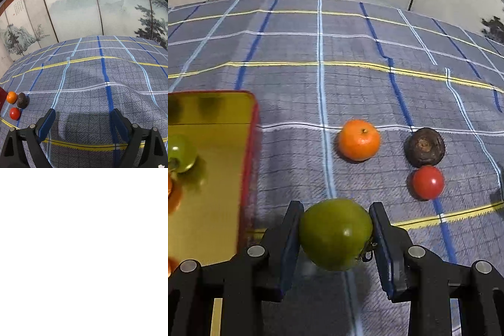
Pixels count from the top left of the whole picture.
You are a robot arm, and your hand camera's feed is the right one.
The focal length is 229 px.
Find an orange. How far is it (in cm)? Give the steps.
Pixel: (359, 140)
Opposite edges: (347, 159), (370, 123)
Span in pixels = √((370 − 347)² + (159 − 123)²) = 43 px
Physical span ≈ 4.0 cm
Depth = focal length × physical span / span in pixels = 229 × 4.0 / 43 = 21.3 cm
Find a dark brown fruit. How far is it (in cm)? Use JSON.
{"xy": [424, 146], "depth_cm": 21.7}
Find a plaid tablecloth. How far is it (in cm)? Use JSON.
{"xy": [464, 105], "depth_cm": 30.0}
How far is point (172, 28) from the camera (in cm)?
35.2
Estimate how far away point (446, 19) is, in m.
0.77
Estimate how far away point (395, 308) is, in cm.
14.3
